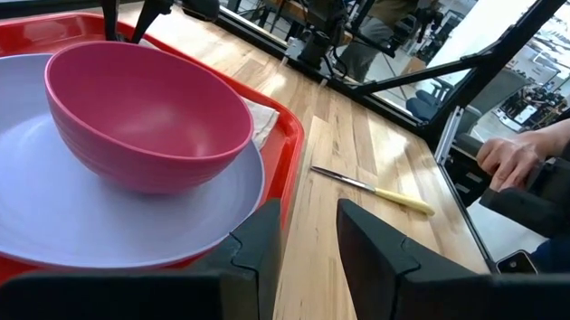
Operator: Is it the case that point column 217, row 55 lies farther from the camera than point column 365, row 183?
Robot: Yep
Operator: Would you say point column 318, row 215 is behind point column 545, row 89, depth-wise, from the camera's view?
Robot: Nope
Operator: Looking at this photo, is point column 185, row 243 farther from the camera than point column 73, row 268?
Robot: Yep
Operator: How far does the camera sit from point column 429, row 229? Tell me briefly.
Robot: Estimated at 44.7 cm.
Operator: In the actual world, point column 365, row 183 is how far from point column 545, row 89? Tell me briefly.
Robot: 528.8 cm or so.
